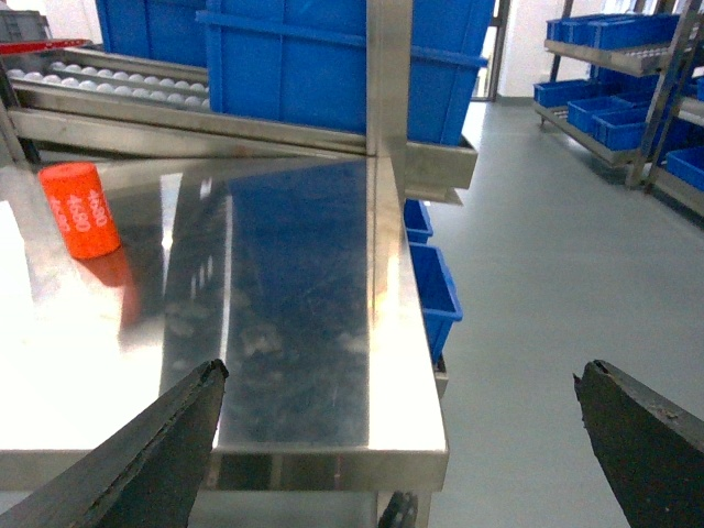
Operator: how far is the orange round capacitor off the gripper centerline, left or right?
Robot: 277 millimeters left
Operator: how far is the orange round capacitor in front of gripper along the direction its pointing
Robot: ~305 millimeters
